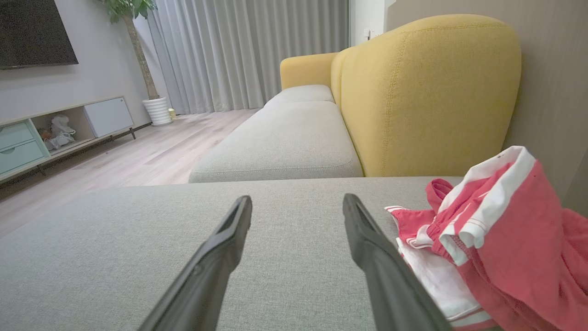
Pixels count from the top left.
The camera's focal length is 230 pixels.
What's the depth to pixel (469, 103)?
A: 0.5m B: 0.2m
A
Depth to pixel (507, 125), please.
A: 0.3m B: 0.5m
B
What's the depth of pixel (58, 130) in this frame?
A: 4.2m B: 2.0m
B
